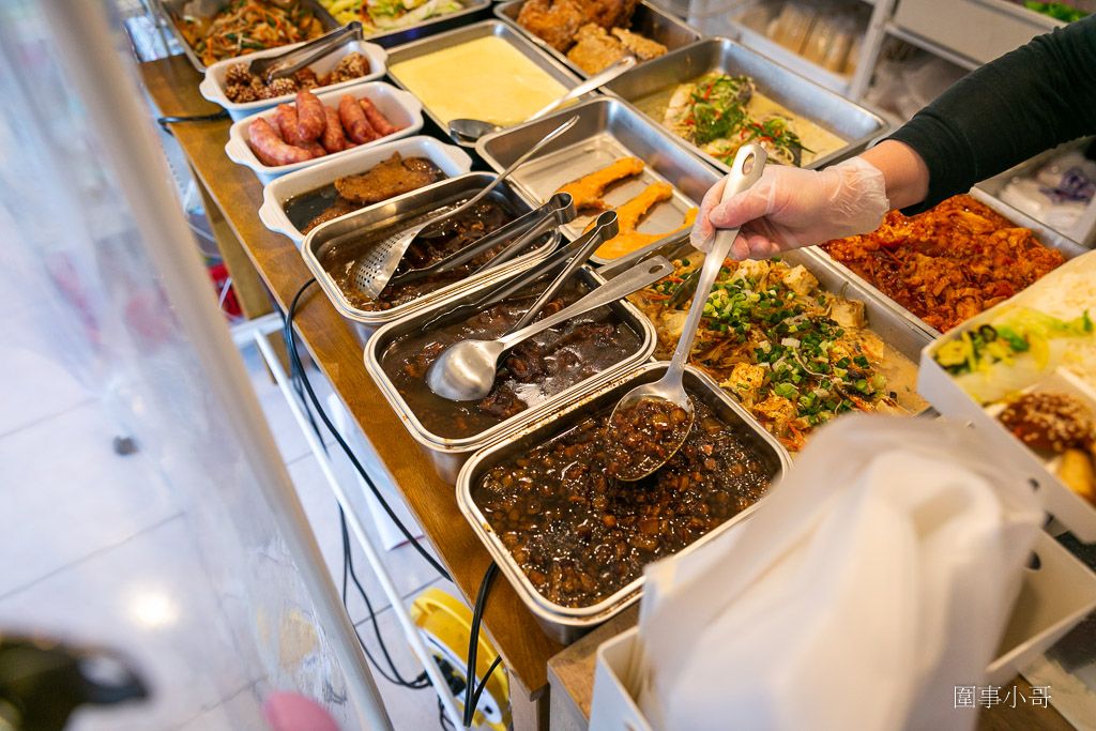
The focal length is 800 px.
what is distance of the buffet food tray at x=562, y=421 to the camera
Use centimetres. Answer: 61.1 centimeters
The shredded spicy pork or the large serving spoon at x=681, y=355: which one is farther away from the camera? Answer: the shredded spicy pork
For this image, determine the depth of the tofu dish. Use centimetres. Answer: 71.3 centimeters
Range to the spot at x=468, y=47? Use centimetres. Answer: 113.7 centimeters
